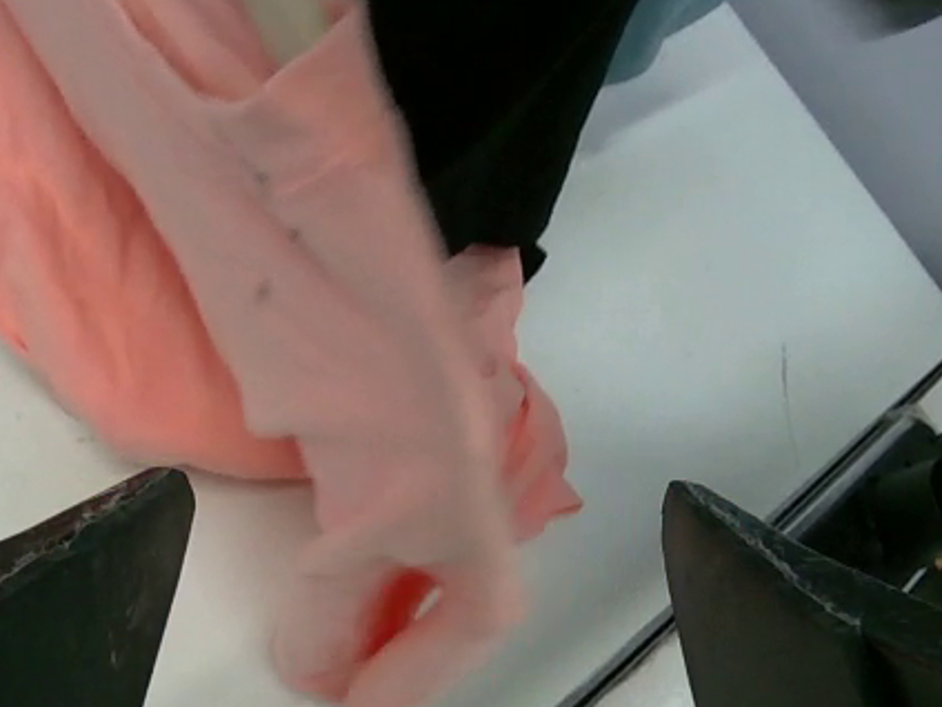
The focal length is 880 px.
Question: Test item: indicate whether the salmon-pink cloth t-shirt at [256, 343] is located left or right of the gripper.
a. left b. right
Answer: a

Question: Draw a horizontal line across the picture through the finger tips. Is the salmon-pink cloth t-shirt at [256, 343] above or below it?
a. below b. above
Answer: b

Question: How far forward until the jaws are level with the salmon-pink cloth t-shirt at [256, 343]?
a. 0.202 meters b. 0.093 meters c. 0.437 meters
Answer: b

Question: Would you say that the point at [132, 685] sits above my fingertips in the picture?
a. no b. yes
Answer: a

